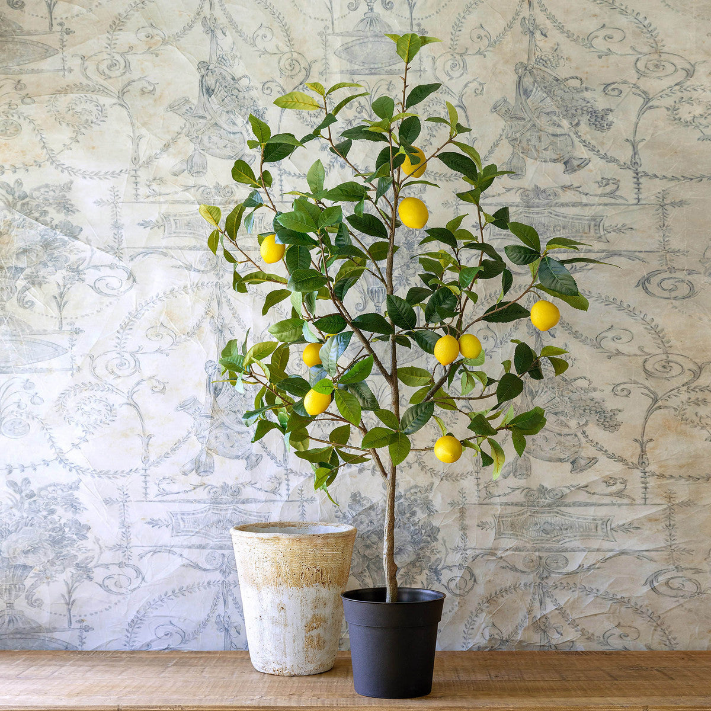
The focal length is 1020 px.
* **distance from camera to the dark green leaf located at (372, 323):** 5.6 feet
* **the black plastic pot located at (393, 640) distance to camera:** 5.7 feet
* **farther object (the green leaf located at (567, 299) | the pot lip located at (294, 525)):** The pot lip
